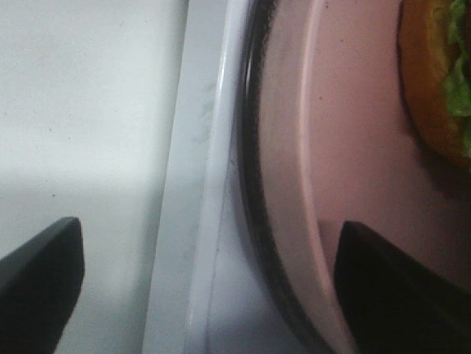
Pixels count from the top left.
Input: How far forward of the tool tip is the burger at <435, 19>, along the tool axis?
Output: I'd say 5.5 cm.
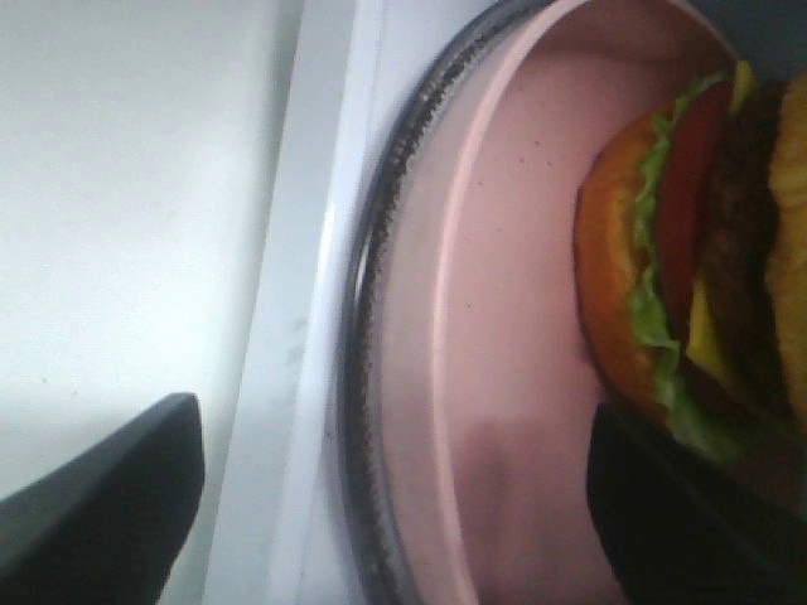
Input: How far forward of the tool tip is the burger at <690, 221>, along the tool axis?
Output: I'd say 5.0 cm.
